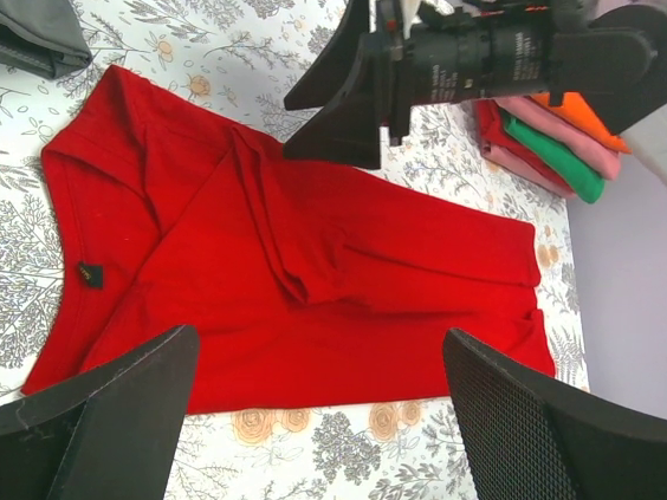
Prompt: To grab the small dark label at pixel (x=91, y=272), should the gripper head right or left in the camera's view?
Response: left

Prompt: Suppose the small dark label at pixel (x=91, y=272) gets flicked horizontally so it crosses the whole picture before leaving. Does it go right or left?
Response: right

